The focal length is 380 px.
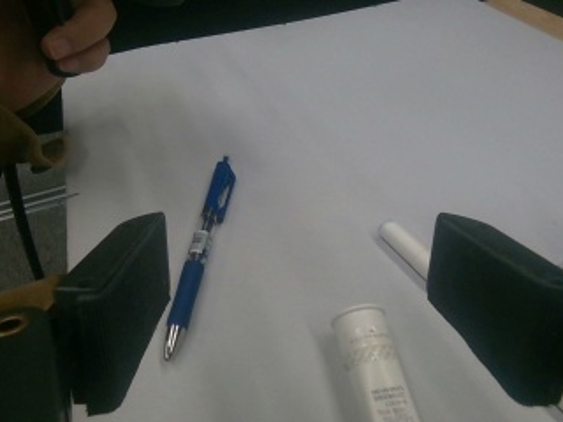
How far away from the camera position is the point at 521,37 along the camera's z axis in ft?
1.40

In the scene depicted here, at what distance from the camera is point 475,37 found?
42.8 cm

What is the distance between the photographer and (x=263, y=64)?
387 millimetres

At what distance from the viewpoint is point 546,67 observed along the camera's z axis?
384 mm

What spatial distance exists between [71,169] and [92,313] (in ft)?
0.84

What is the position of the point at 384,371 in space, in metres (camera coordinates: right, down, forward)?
(0.042, 0.067, 0.161)

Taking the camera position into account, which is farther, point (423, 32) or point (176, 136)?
point (423, 32)

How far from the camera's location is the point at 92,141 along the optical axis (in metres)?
0.30

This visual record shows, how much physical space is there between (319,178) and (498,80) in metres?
0.22

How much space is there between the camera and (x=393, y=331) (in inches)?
7.80

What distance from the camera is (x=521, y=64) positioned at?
38.9 centimetres

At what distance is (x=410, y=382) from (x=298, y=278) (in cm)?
7.5

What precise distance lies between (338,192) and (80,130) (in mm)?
219

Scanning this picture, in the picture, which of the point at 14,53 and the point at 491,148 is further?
the point at 491,148

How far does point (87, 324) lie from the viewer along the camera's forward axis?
60 mm

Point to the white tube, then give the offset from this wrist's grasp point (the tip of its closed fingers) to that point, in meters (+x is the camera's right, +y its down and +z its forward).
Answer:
(375, 364), offset (0.038, 0.058, 0.050)

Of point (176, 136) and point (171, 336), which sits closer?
point (171, 336)

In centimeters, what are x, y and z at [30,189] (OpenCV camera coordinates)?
(-76.7, -6.7, 111.7)
